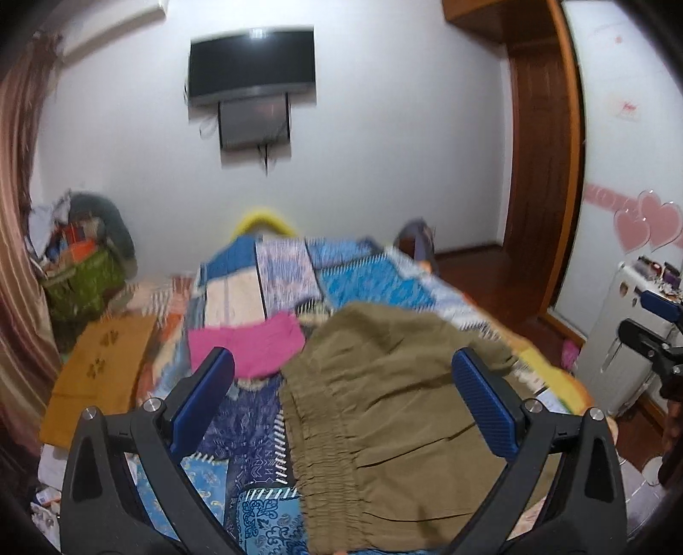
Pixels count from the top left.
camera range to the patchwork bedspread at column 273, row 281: 708 millimetres
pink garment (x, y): column 246, row 343
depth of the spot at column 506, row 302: 1514 millimetres
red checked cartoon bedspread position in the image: red checked cartoon bedspread not found
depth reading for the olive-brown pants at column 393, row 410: 298 millimetres
